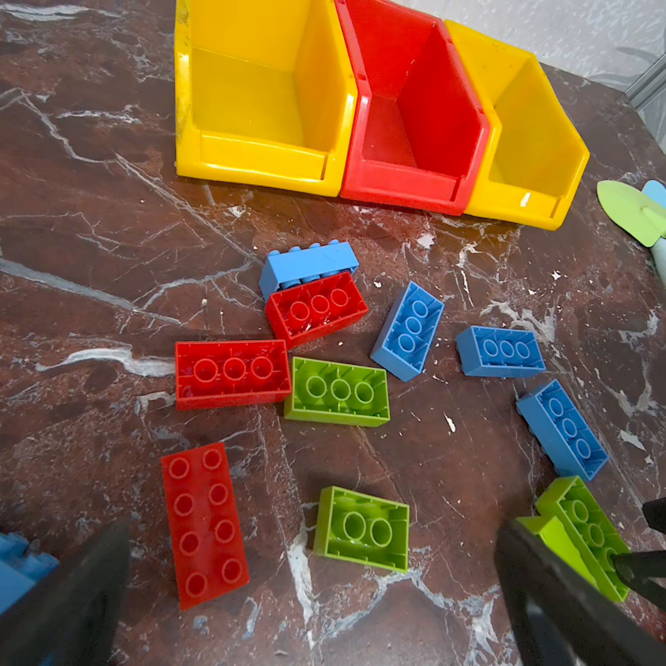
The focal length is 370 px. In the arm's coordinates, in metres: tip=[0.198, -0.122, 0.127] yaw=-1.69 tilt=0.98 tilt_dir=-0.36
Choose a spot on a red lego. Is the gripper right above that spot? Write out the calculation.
Red lego: at (200, 500)
Spot straight below the gripper: (237, 543)
Gap right in the image ≈ -0.019 m
Gap up in the image ≈ 0.018 m
Image right, in the arm's axes = (cos(yaw), sin(yaw)) = (cos(-1.69), sin(-1.69)) = (-0.119, -0.993)
Image up, in the arm's axes = (-sin(yaw), cos(yaw)) = (0.993, -0.119)
Move = gap right * image right + gap up * image up = -0.019 * (-0.119, -0.993) + 0.018 * (0.993, -0.119) = (0.020, 0.017) m
Target = tip + move = (0.198, -0.122) + (0.020, 0.017) = (0.218, -0.105) m
Distance to move = sqrt(0.020^2 + 0.017^2) = 0.026 m
Lined up (within 0.02 m)? 0.026 >= 0.02, so no
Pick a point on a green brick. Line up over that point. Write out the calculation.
Green brick: at (363, 523)
Spot straight below the gripper: (237, 543)
Gap right in the image ≈ 0.069 m
Gap up in the image ≈ 0.008 m
Image right, in the arm's axes = (cos(yaw), sin(yaw)) = (cos(-1.69), sin(-1.69)) = (-0.119, -0.993)
Image up, in the arm's axes = (-sin(yaw), cos(yaw)) = (0.993, -0.119)
Move = gap right * image right + gap up * image up = 0.069 * (-0.119, -0.993) + 0.008 * (0.993, -0.119) = (0.000, -0.069) m
Target = tip + move = (0.198, -0.122) + (0.000, -0.069) = (0.198, -0.191) m
Distance to move = sqrt(0.000^2 + (-0.069)^2) = 0.069 m
Lined up already (within 0.02 m)? 0.069 >= 0.02, so no
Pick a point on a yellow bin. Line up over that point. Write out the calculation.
Yellow bin: at (266, 89)
Spot straight below the gripper: (237, 543)
Gap right in the image ≈ 0.002 m
Gap up in the image ≈ 0.353 m
Image right, in the arm's axes = (cos(yaw), sin(yaw)) = (cos(-1.69), sin(-1.69)) = (-0.119, -0.993)
Image up, in the arm's axes = (-sin(yaw), cos(yaw)) = (0.993, -0.119)
Move = gap right * image right + gap up * image up = 0.002 * (-0.119, -0.993) + 0.353 * (0.993, -0.119) = (0.350, -0.044) m
Target = tip + move = (0.198, -0.122) + (0.350, -0.044) = (0.548, -0.166) m
Distance to move = sqrt(0.350^2 + (-0.044)^2) = 0.353 m
Lined up already (within 0.02 m)? 0.353 >= 0.02, so no
